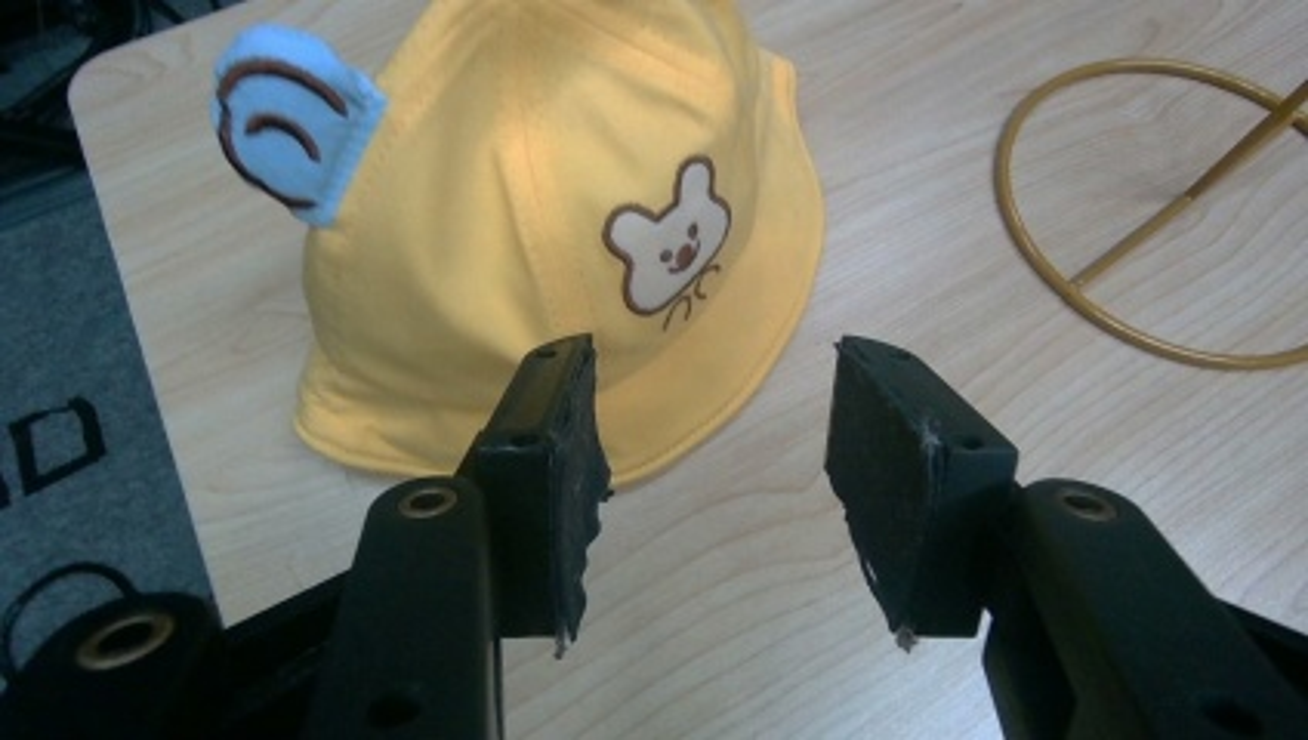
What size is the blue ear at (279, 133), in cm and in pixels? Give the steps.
True span ~ 4.0 cm
Opposite edges: (256, 184), (322, 42)
Span in the image = sqrt((322 - 256)**2 + (184 - 42)**2) = 157 px
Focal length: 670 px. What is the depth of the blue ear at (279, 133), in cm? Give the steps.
Depth = focal length * true span / span in the image = 670 * 4.0 / 157 = 17.1 cm
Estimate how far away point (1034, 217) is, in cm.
28.7
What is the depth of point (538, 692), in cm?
22.0
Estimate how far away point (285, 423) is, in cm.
25.9
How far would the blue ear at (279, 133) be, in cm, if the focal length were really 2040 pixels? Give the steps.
Depth = focal length * true span / span in the image = 2040 * 4.0 / 157 = 52.0 cm
